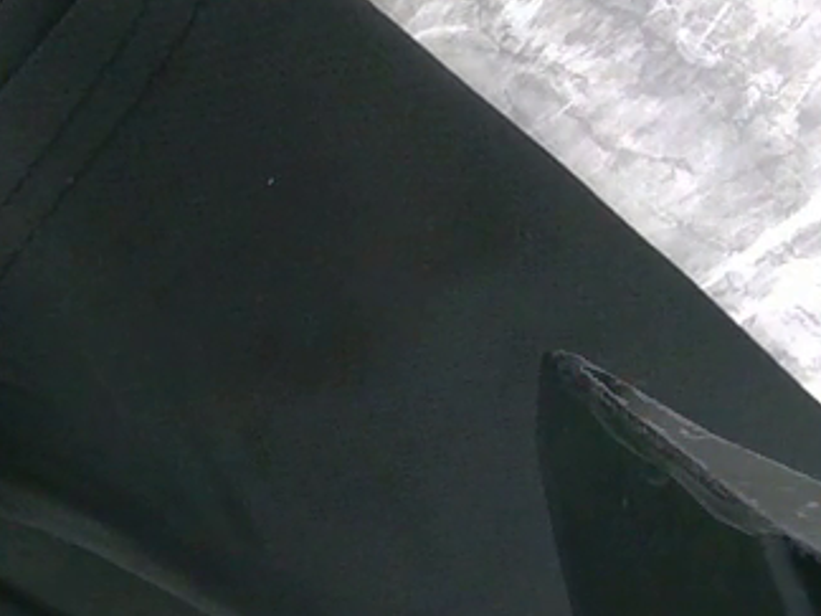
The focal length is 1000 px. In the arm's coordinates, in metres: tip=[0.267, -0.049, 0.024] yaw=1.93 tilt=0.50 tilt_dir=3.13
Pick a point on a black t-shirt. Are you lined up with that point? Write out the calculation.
Black t-shirt: at (318, 221)
Where the gripper would land: (233, 320)
Offset right in the picture ≈ 0.013 m
Offset up in the picture ≈ 0.018 m
Picture right, in the arm's axes = (cos(yaw), sin(yaw)) = (cos(1.93), sin(1.93)) = (-0.352, 0.936)
Picture up, in the arm's axes = (-sin(yaw), cos(yaw)) = (-0.936, -0.352)
Move = offset right × picture right + offset up × picture up = 0.013 × (-0.352, 0.936) + 0.018 × (-0.936, -0.352) = (-0.021, 0.006) m
Goal = tip + move = (0.267, -0.049) + (-0.021, 0.006) = (0.246, -0.043) m
Distance to move = √((-0.021)² + 0.006²) = 0.022 m
Lined up (within 0.02 m)? 0.022 ≥ 0.02, so no
